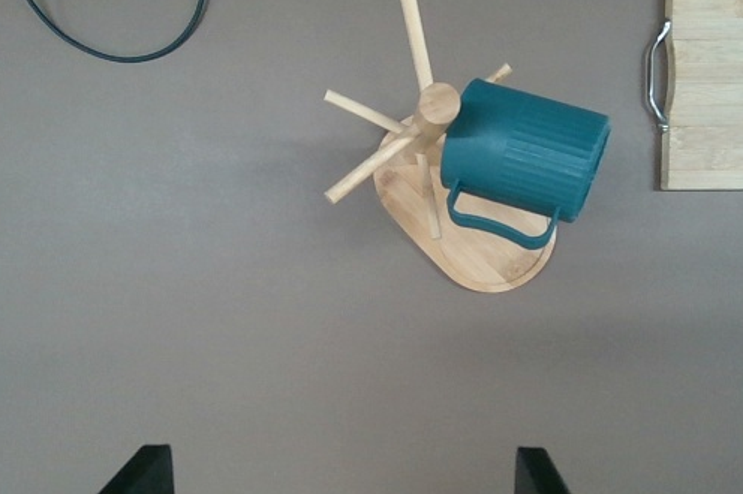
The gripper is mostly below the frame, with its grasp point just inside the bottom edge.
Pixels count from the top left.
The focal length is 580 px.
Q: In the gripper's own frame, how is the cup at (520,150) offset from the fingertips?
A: right by 10.1 centimetres, up by 11.6 centimetres, forward by 22.7 centimetres
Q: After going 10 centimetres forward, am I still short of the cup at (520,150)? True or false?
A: true
